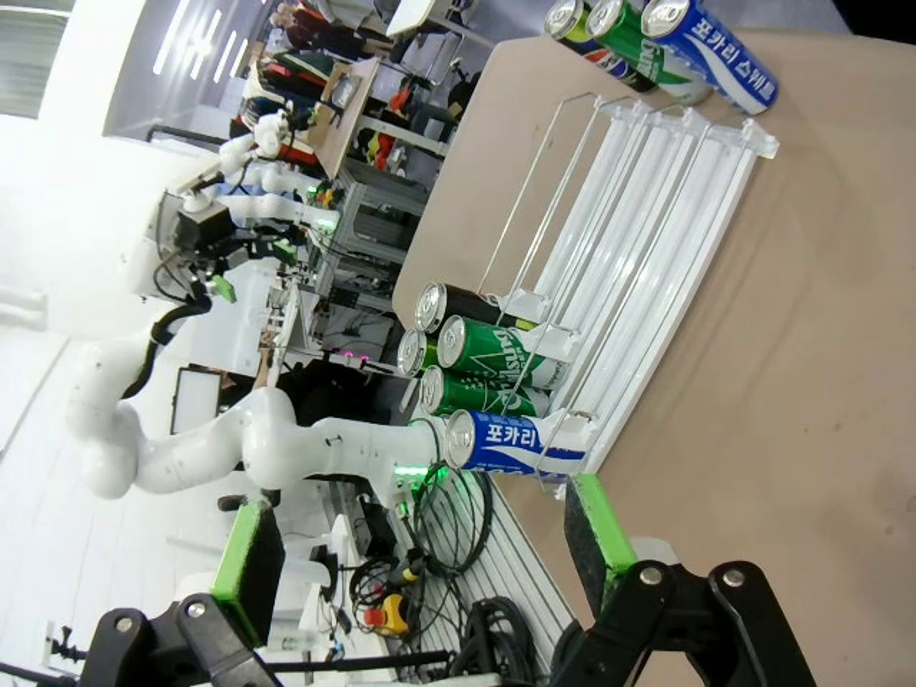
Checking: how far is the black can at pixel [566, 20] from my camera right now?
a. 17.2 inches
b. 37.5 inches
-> a
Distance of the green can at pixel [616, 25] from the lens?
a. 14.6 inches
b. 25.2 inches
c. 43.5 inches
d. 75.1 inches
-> a
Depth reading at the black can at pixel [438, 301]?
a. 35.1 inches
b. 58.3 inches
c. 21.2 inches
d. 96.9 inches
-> c
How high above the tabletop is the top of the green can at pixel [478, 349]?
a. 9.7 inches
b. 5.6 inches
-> b
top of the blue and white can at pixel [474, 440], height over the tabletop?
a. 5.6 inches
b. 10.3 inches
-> a
